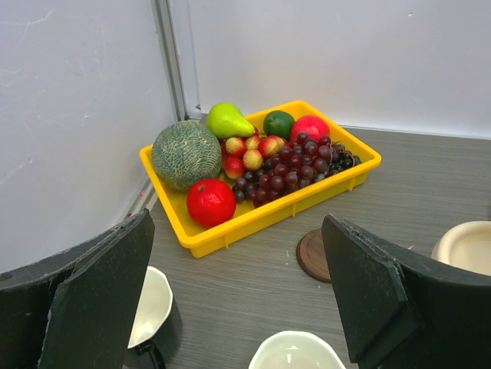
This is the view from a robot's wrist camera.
the round brown coaster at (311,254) approach depth from the jaw tips - 12.2 cm
left or right from the jaws to the dark mug - Left
fingertips → the netted green melon - 34.2 cm
